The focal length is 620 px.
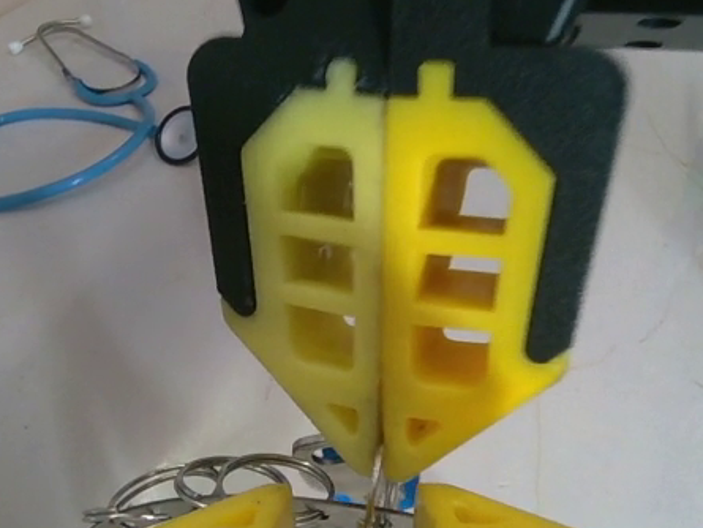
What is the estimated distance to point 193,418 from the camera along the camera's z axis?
0.296 meters

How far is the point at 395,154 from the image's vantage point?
0.241ft

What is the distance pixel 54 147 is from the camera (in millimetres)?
476

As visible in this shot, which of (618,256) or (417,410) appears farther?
(618,256)

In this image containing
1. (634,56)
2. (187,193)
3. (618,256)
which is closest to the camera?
(618,256)

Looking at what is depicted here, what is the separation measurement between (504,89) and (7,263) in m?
0.391

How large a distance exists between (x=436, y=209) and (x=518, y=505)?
218 mm

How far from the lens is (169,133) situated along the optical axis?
46.2 centimetres

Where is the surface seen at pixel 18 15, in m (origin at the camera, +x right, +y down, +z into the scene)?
(-0.360, -0.269, 0.670)

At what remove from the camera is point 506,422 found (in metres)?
0.288

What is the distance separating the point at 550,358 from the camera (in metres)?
0.080

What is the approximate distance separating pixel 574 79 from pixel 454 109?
1.3cm

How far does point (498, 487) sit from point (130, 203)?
299 millimetres

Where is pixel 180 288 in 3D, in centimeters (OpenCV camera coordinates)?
(-9.9, 1.4, 36.1)

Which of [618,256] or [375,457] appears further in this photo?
[618,256]

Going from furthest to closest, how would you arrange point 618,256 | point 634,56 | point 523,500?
point 634,56 > point 618,256 > point 523,500

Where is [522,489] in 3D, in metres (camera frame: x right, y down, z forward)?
(0.073, 0.097, 0.264)

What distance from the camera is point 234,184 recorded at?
8.2 cm

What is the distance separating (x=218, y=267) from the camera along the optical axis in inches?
3.51

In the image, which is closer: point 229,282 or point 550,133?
point 550,133

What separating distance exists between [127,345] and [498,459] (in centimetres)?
19.9

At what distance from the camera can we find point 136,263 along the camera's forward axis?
378 millimetres

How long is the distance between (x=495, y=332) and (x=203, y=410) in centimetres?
24.5
